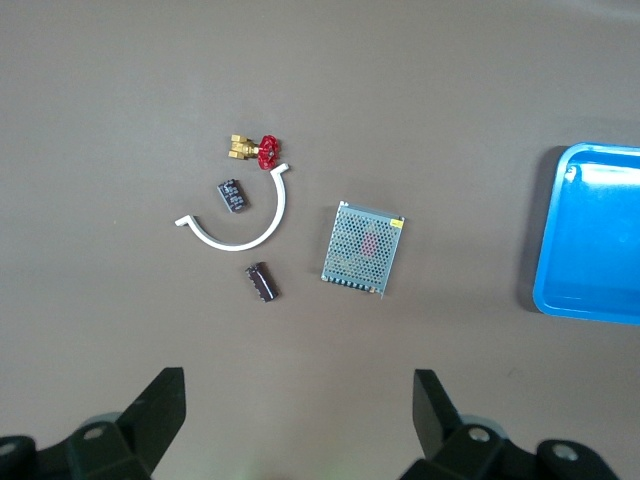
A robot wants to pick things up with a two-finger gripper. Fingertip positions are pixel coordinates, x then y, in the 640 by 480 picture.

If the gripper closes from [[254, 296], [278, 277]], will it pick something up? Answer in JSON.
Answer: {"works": true}

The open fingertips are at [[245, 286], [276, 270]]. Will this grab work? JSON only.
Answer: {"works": true}

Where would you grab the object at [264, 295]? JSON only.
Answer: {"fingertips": [[252, 288], [274, 275]]}

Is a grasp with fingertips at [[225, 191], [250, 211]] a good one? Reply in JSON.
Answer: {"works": false, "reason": "finger_hits_object"}

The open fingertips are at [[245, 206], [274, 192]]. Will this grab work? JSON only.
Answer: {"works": false, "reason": "finger_hits_object"}

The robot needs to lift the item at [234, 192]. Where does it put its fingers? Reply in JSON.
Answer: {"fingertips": [[221, 202], [247, 189]]}

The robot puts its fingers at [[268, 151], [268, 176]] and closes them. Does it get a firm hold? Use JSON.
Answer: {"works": false, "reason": "finger_hits_object"}

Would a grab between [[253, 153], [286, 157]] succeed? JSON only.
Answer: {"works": true}

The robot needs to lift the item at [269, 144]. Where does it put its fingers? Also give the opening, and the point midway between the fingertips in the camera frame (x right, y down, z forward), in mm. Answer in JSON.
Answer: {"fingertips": [[256, 152], [283, 155]], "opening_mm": 41, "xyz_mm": [-82, -139, 595]}

